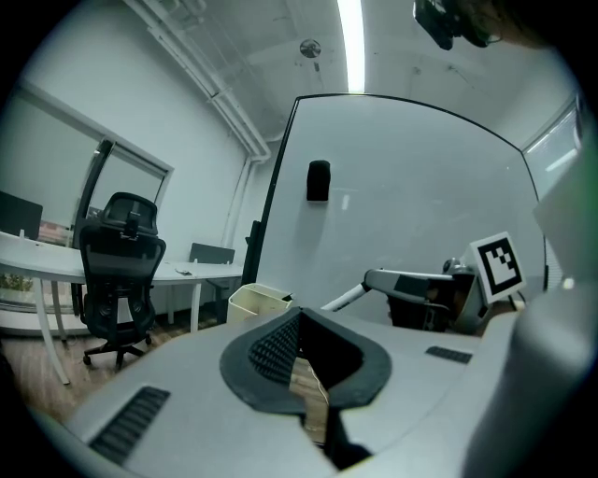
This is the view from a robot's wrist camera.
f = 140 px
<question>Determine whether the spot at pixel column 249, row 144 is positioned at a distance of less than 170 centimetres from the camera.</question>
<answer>no</answer>
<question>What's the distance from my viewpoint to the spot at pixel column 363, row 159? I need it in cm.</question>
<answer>The camera is 33.8 centimetres from the spot at pixel column 363, row 159.</answer>
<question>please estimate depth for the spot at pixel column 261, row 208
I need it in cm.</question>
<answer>233.0 centimetres, roughly.</answer>
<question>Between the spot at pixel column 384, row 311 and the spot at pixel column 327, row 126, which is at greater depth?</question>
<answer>My answer is the spot at pixel column 327, row 126.</answer>
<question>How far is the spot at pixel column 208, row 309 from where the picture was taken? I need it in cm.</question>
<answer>114.6 centimetres.</answer>
